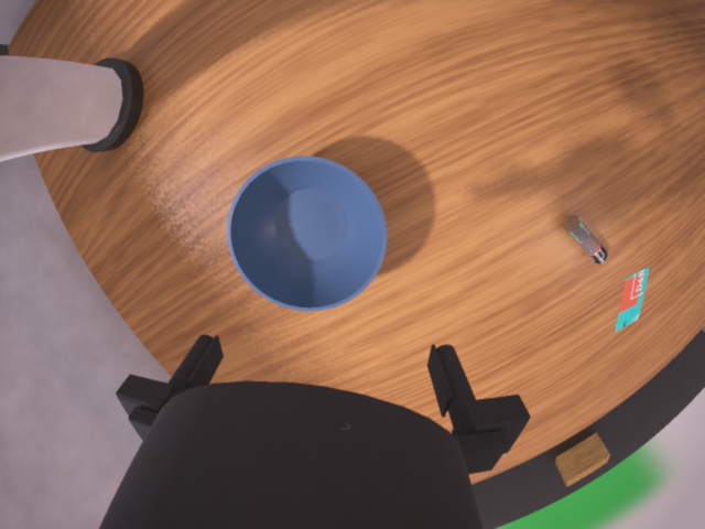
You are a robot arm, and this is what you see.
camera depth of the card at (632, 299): 10.6 in.
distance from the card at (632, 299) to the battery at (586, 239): 6.8 in.
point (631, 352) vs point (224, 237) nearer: Point (224, 237).
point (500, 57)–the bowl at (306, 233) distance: 8.6 in.
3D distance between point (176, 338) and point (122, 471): 13.6 in.
